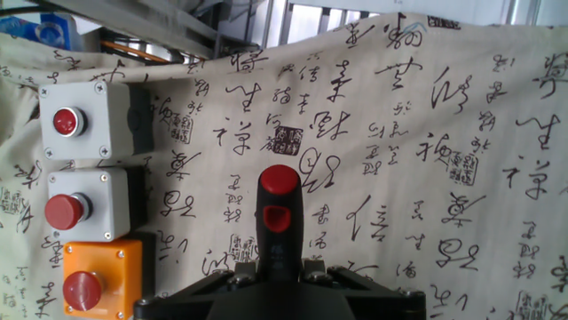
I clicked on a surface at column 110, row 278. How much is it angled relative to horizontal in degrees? approximately 3°
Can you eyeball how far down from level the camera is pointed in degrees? approximately 79°
